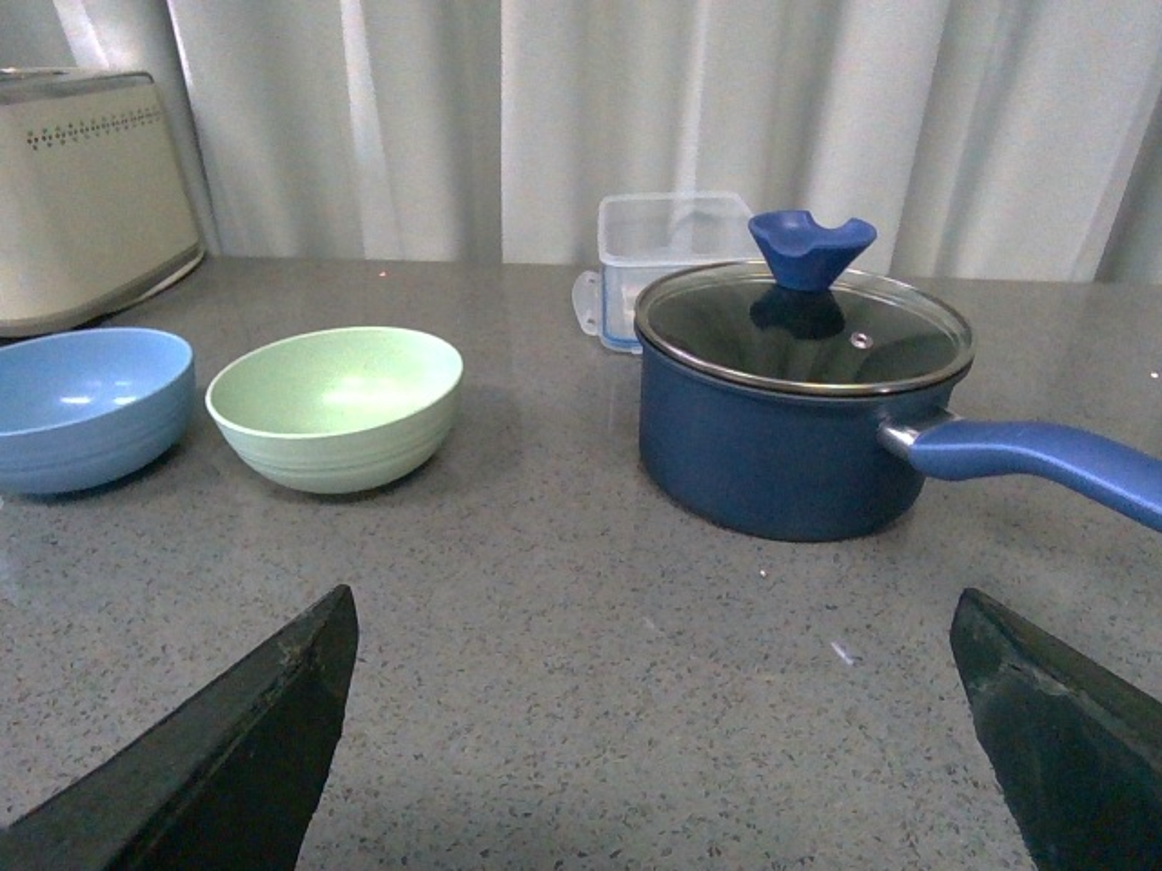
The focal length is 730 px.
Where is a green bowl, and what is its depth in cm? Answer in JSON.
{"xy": [345, 409], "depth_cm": 43.6}
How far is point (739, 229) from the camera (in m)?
0.69
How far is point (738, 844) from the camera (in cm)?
22.2
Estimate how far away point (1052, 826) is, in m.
0.08
